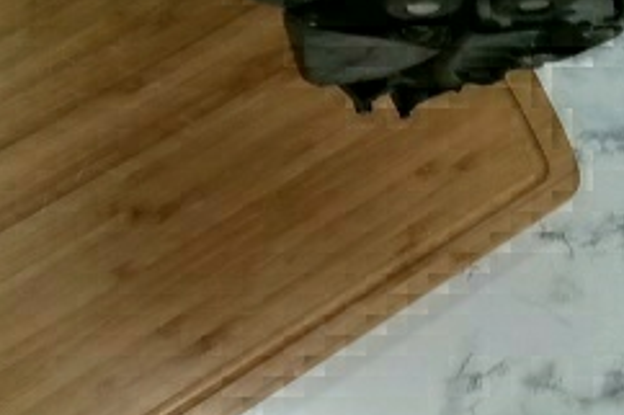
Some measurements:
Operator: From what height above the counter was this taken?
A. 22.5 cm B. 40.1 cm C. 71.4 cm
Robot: B
